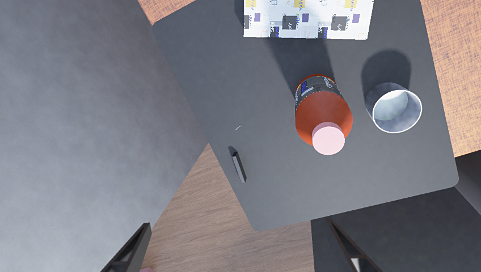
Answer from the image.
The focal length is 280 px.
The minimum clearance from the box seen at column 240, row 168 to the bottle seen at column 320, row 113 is 5.1 inches.
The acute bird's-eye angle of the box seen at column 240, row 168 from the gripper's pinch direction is 73 deg.
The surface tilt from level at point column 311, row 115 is 62 deg.
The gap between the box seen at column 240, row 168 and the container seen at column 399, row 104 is 8.4 inches.
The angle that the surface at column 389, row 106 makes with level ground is 0 deg.
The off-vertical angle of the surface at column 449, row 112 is 90 deg.
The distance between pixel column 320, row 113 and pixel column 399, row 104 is 7.4 inches.
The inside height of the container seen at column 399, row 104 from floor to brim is 1.8 inches.
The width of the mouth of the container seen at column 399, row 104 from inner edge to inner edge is 2.3 inches.
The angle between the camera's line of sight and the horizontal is 65 deg.
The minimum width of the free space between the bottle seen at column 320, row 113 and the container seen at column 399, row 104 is 1.6 inches.
